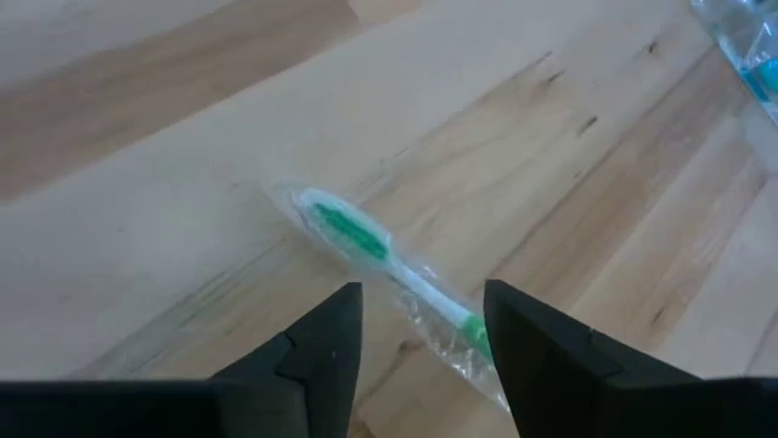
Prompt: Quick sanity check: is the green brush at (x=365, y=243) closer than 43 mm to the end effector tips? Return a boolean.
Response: true

